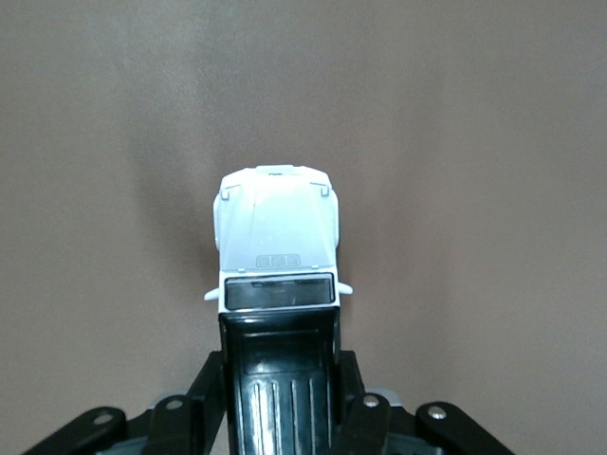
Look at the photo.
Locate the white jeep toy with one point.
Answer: <276, 248>
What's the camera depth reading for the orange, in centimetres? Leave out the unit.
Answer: Orange not visible.
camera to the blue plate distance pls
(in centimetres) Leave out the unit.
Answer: Not in this picture.
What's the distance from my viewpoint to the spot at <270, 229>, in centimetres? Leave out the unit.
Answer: 14.1
